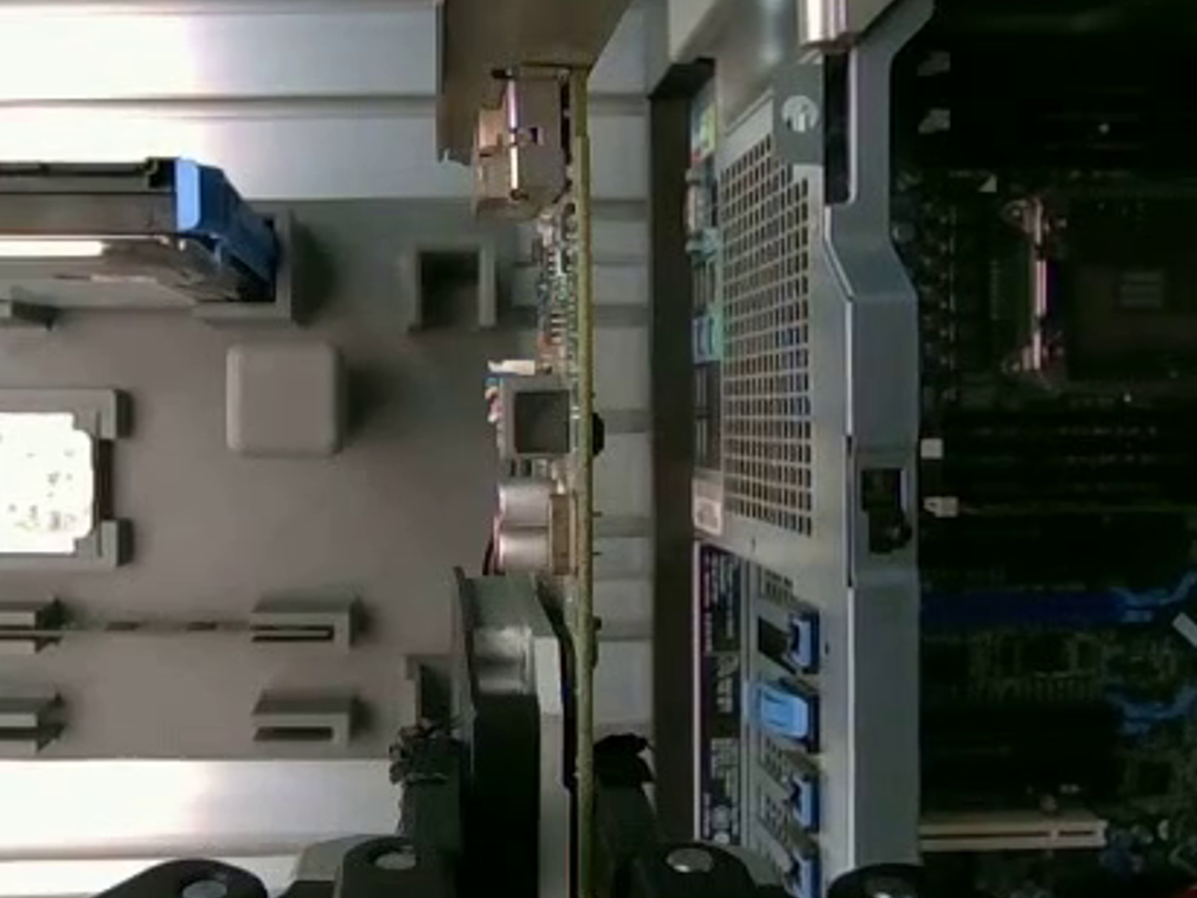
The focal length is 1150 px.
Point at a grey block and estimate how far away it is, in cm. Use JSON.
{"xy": [280, 382], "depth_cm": 28.5}
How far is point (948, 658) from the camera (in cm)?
42.0
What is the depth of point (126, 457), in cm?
42.2
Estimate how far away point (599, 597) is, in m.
0.445
